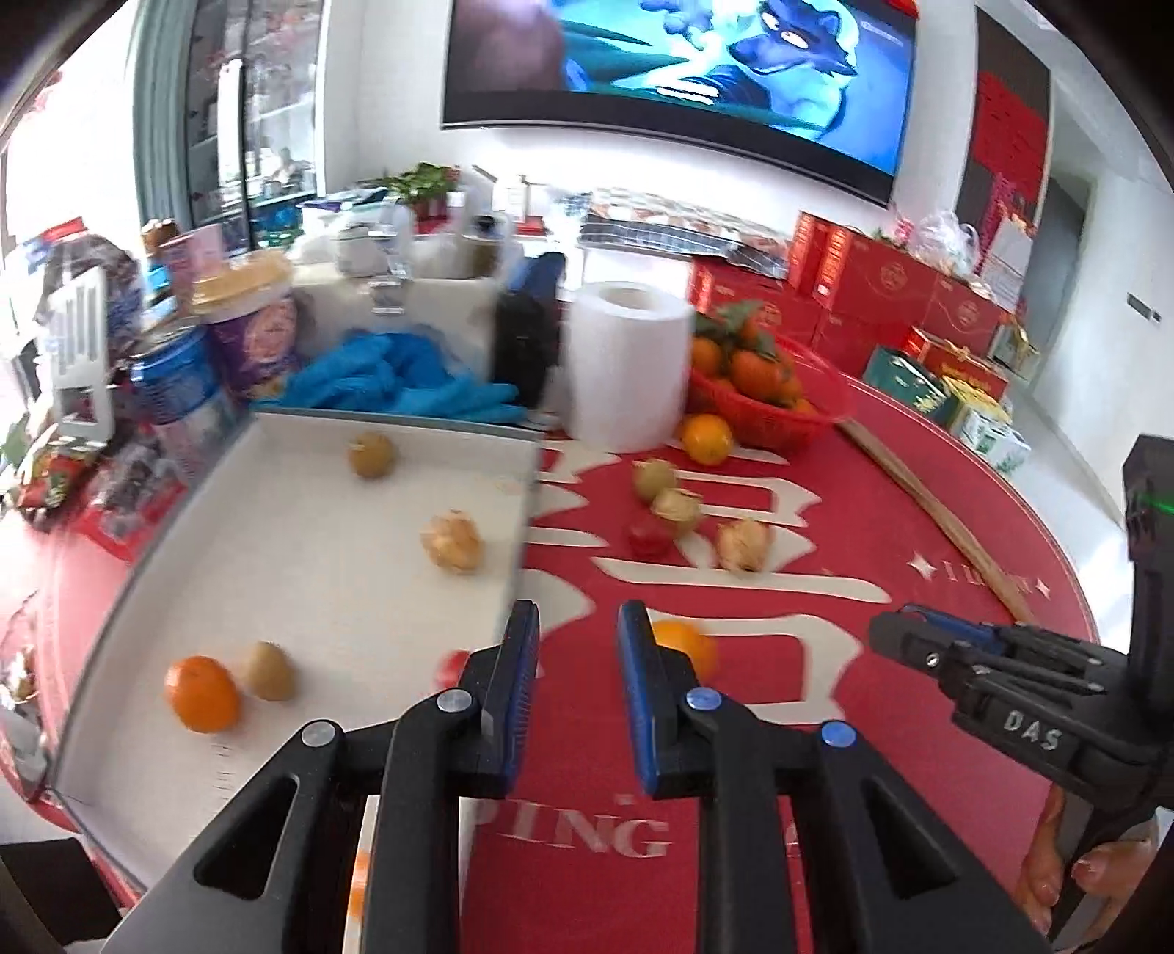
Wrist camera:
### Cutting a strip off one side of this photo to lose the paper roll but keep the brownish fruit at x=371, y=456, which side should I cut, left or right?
right

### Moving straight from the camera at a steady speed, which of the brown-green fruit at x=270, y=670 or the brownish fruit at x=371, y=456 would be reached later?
the brownish fruit

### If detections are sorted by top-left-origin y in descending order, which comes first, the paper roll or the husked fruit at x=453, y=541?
the husked fruit

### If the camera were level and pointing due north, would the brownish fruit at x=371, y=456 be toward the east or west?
west

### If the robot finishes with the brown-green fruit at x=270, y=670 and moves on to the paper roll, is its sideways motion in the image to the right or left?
right

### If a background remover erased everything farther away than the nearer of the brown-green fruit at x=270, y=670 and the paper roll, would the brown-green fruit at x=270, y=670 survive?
yes

